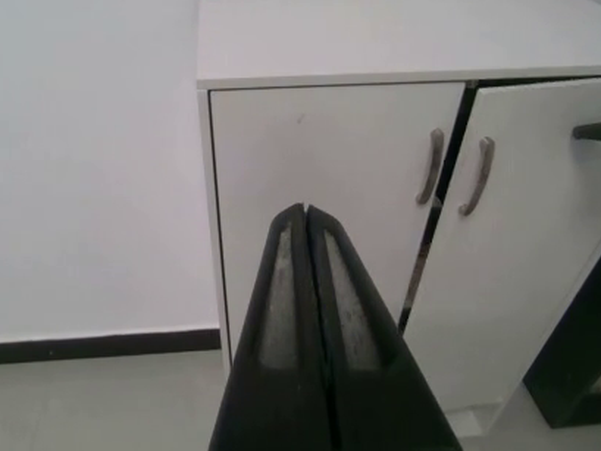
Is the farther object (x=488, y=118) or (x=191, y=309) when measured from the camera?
(x=191, y=309)

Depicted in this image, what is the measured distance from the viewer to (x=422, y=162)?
2.024 ft

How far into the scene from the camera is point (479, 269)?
2.508 ft

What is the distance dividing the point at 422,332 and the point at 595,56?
48.4 centimetres

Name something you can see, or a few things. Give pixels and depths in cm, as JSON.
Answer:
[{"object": "cabinet", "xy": [415, 38], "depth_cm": 61.5}]

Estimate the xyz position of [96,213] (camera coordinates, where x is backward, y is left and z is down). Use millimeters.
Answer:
(-974, 423, -24)

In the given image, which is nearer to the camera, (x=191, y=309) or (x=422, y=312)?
(x=422, y=312)

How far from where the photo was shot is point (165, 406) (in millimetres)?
1170

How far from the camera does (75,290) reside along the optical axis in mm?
1102

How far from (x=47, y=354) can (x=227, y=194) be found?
92.3 centimetres

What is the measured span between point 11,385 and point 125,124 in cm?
79.8

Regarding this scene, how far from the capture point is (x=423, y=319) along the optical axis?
2.718 feet

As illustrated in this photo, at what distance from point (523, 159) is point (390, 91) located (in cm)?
21.5

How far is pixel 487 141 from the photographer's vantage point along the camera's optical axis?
60.3cm

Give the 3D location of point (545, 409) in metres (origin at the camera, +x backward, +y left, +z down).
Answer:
(-1.185, -0.588, 0.442)

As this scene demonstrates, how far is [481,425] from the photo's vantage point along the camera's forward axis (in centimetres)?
116.0

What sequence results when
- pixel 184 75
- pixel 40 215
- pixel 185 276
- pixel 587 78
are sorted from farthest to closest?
1. pixel 185 276
2. pixel 40 215
3. pixel 184 75
4. pixel 587 78

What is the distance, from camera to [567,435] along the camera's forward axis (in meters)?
1.20
